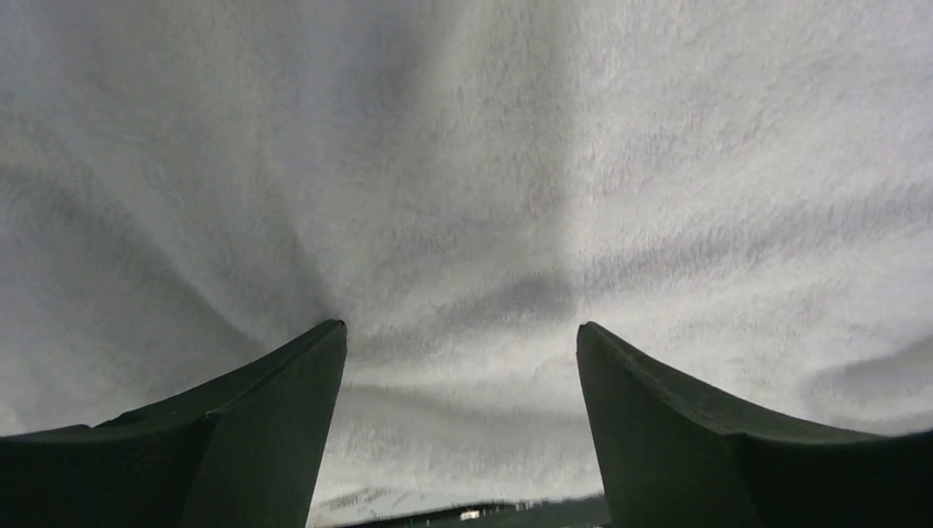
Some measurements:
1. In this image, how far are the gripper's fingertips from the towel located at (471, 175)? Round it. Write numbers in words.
five centimetres
